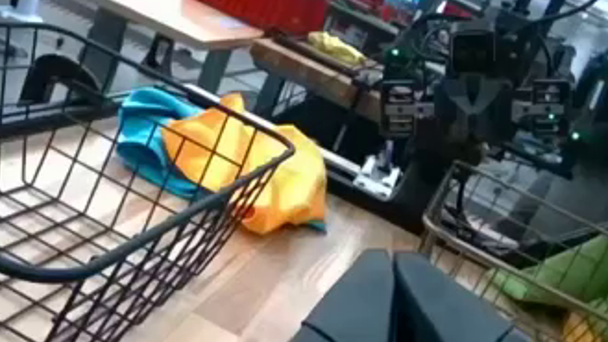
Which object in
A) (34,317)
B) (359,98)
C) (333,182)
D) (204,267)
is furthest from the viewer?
(359,98)

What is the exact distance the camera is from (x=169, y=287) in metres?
0.418

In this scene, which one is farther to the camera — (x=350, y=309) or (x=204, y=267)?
(x=204, y=267)

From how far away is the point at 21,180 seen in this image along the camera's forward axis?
491 millimetres

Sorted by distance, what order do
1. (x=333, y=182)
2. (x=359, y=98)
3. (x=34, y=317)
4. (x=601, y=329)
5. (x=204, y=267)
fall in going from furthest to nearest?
(x=359, y=98)
(x=333, y=182)
(x=601, y=329)
(x=204, y=267)
(x=34, y=317)

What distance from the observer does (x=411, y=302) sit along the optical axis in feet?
0.277

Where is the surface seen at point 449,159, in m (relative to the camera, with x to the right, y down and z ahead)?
(0.184, -0.014, 0.742)

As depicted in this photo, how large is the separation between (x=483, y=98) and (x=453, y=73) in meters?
0.049

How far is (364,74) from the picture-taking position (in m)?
1.957

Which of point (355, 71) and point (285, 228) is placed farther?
point (355, 71)

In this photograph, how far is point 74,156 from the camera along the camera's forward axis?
1.750 feet

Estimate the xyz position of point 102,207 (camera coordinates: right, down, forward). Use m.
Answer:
(-0.164, 0.031, 0.502)

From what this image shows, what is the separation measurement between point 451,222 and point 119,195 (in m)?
0.434

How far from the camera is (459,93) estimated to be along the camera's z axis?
0.576 meters

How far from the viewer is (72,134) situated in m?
0.616

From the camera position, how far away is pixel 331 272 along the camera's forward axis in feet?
1.847

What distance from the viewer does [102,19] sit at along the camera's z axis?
65.61 inches

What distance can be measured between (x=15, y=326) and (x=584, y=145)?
1854 mm

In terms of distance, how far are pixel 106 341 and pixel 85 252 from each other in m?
0.101

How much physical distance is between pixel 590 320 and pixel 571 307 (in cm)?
4.3

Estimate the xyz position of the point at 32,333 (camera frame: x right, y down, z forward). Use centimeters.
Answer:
(-15.1, 9.1, 34.1)

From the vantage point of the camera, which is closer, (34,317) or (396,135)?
(34,317)

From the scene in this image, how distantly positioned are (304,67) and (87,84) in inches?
46.37
